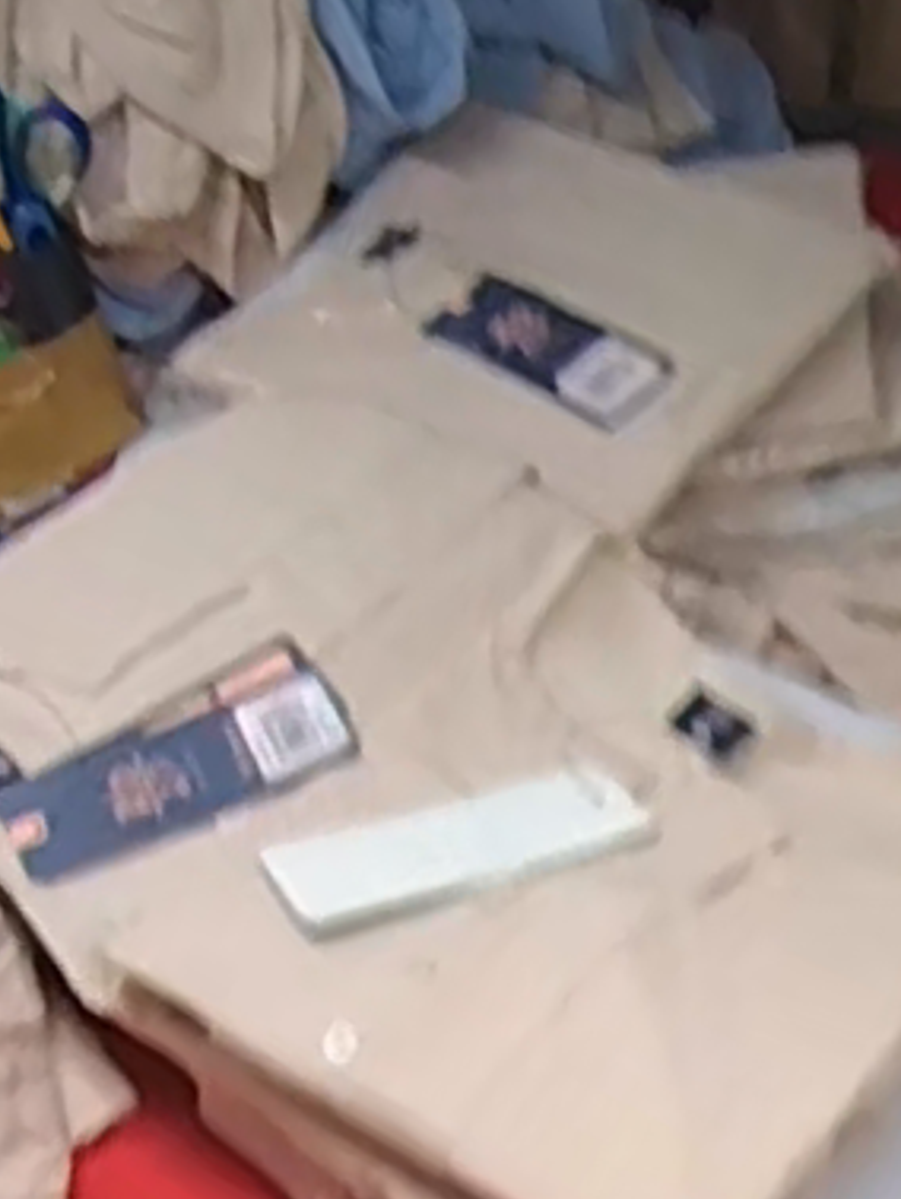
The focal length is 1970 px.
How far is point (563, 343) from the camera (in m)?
0.841
